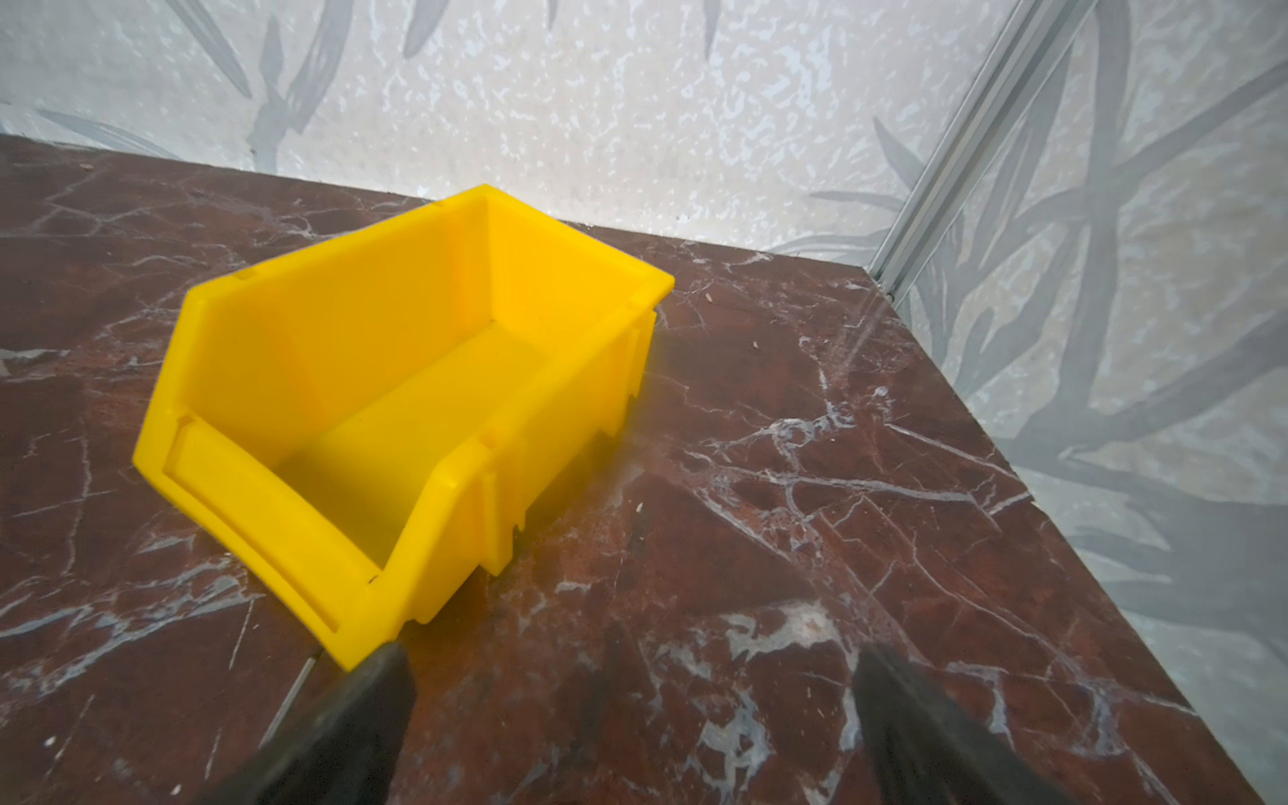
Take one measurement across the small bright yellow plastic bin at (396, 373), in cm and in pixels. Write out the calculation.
Actual span: about 18.3 cm
Edges: (231, 550), (549, 218)
Span in pixels = sqrt((549 - 231)^2 + (550 - 218)^2) = 460 px
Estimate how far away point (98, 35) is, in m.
0.341
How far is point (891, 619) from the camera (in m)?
0.205
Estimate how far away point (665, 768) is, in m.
0.154
